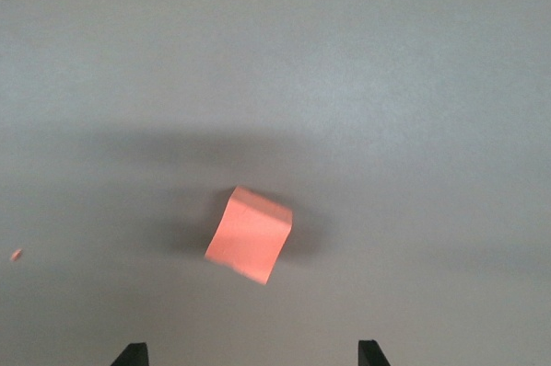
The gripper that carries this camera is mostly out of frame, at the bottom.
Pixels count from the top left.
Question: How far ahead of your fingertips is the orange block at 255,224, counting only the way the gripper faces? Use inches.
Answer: 6.2 in

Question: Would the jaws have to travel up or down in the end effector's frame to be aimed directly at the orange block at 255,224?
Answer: up

